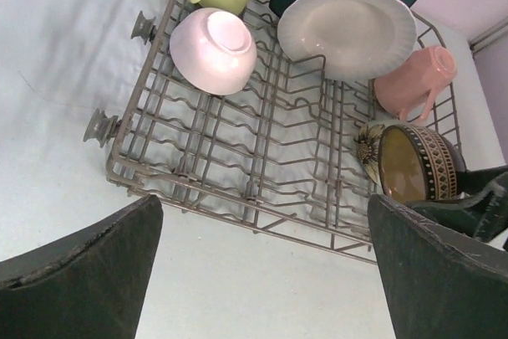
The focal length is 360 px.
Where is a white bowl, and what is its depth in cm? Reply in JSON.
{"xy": [211, 43], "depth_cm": 40.8}
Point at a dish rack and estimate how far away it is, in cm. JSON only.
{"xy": [243, 156], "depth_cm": 44.7}
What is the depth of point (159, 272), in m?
0.36
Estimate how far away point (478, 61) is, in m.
0.93
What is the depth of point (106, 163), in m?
0.36
